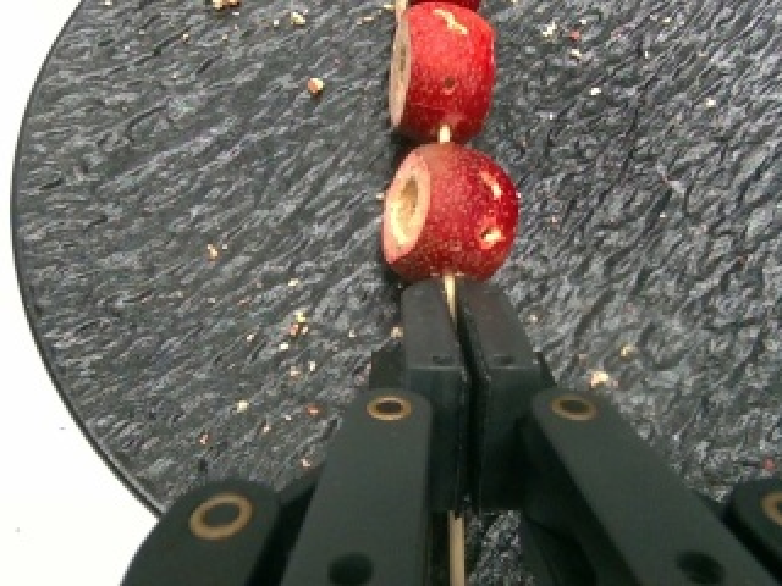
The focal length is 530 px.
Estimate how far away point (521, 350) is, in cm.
7.9
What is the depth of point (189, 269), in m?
0.12
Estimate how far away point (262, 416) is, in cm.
10.5
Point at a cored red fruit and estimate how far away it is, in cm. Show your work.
Pixel: (450, 196)
Edge pixels: (449, 145), (449, 272)
Size in the image = 272 − 145 = 127 px
Real size ≈ 2.4 cm
Depth = focal length × real size / size in the image = 530 × 2.4 / 127 = 10.0 cm
